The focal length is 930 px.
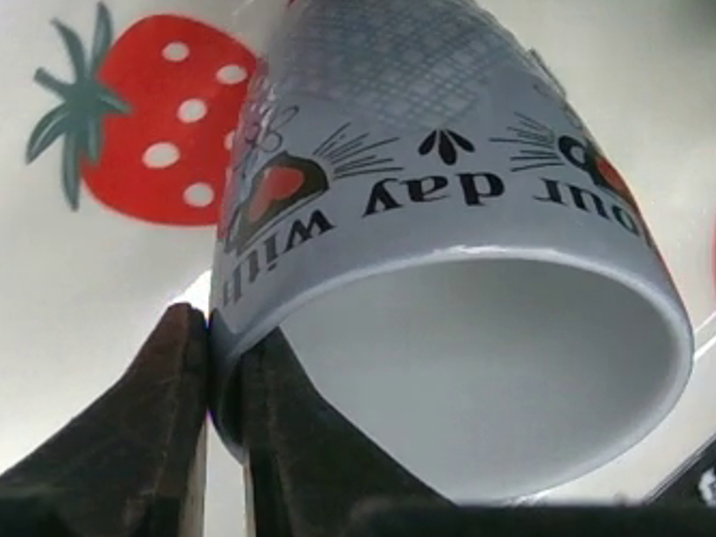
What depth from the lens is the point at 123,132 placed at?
19.8 cm

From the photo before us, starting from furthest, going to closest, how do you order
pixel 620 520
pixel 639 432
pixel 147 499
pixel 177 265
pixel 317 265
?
pixel 177 265 > pixel 639 432 > pixel 317 265 > pixel 147 499 > pixel 620 520

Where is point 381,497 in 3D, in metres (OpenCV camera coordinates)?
(0.002, 0.019, 0.080)

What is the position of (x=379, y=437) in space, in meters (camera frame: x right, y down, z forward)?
(0.003, 0.029, 0.165)

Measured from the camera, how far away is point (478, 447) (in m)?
0.163

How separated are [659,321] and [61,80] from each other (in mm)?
128

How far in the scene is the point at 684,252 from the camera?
0.804 feet

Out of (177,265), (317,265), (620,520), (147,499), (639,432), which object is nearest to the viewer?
(620,520)

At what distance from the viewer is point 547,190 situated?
0.396 ft

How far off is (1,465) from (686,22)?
0.631 ft

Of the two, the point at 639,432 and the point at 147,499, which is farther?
the point at 639,432

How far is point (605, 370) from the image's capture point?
0.151 meters

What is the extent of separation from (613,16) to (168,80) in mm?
104

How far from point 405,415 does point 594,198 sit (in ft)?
0.191

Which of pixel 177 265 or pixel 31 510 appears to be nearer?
pixel 31 510

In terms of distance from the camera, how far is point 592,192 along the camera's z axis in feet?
0.412

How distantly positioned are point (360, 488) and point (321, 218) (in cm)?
4.9

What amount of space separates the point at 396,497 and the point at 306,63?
0.089m

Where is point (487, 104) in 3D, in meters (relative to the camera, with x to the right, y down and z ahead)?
(0.017, -0.023, 0.131)

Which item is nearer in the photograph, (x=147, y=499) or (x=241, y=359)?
(x=147, y=499)

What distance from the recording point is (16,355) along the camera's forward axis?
20.6 centimetres

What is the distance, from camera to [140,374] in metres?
0.108

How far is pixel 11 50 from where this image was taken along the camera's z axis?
0.186 meters
